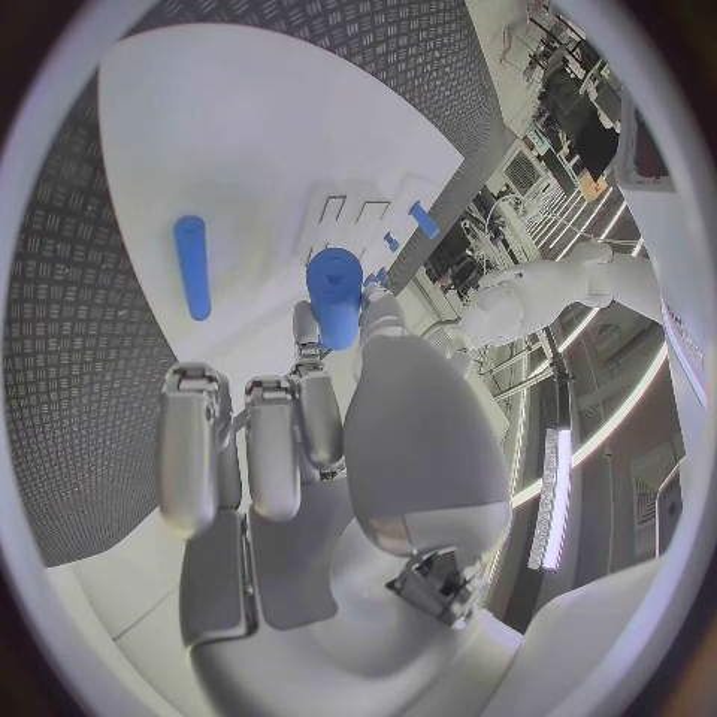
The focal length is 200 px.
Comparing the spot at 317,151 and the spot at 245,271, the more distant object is the spot at 245,271.
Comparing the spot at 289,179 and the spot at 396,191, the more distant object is the spot at 396,191.
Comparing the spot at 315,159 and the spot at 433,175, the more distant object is the spot at 433,175.
